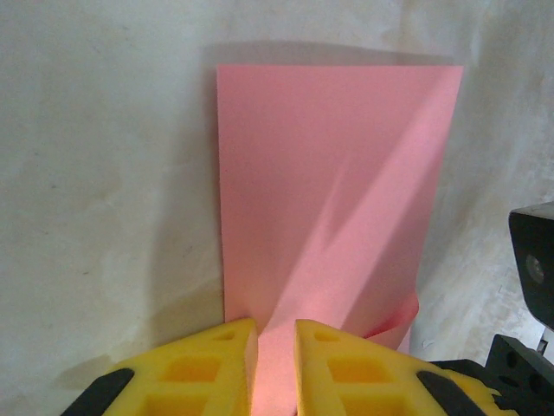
> How much must you move, and which ways, to put your fingers on the sheet at <338, 191>?
right by 0.018 m, up by 0.034 m and forward by 0.021 m
